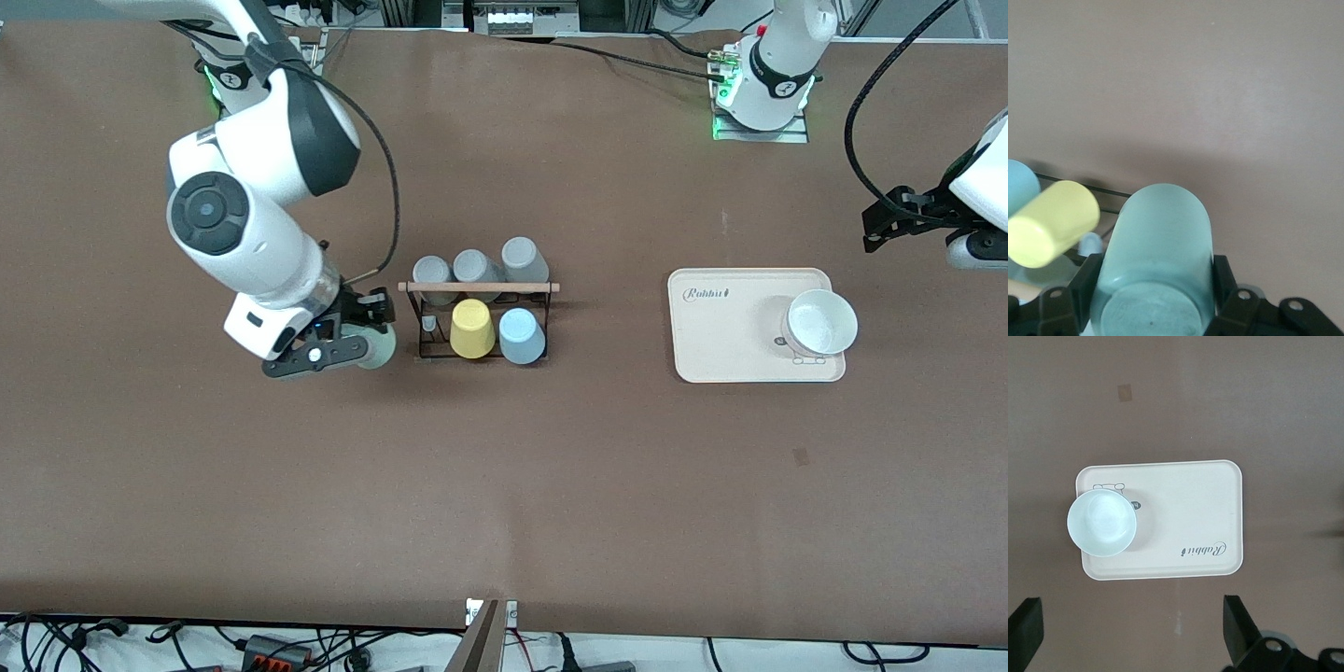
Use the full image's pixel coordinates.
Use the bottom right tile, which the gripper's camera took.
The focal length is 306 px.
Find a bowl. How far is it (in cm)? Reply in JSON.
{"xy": [1102, 523], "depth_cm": 56.4}
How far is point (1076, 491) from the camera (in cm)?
57.1
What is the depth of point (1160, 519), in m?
0.578
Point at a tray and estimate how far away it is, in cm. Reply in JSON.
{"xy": [1198, 530], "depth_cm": 57.9}
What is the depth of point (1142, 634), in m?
0.608
